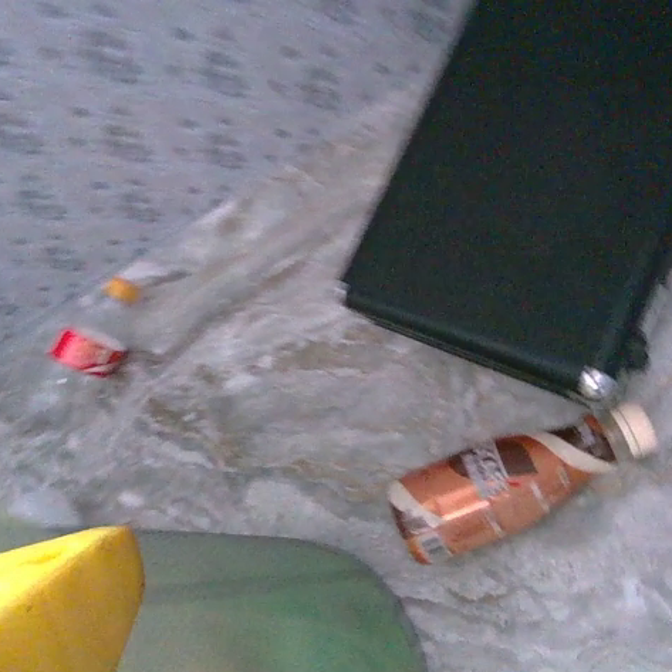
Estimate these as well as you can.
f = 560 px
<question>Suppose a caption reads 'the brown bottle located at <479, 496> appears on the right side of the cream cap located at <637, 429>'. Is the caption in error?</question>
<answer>Yes.</answer>
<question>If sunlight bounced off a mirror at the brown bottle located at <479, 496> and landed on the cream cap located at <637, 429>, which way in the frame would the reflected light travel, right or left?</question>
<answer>Right.</answer>
